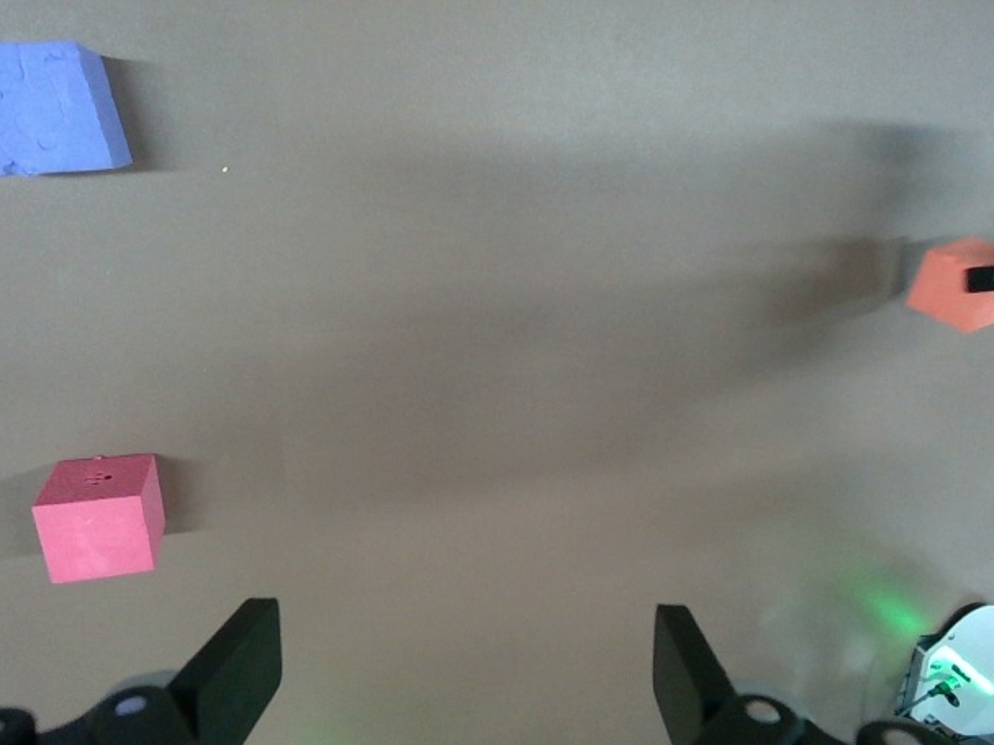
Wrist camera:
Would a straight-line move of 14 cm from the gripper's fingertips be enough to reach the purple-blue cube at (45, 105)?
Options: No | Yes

No

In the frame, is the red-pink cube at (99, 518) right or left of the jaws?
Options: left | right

left

